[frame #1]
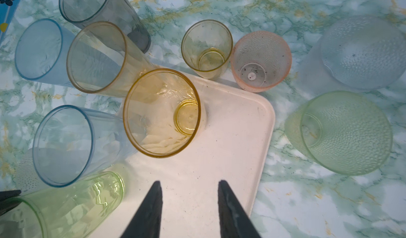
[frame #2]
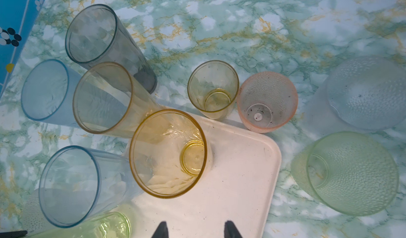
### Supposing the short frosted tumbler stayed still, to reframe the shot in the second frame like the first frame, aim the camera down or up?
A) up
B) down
B) down

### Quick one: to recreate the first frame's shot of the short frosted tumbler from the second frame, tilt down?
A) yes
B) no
A) yes

